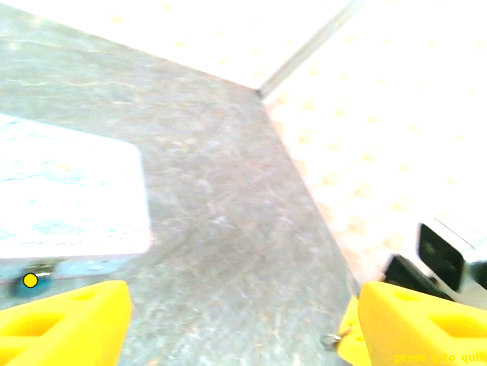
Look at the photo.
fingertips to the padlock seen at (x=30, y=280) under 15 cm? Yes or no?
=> No
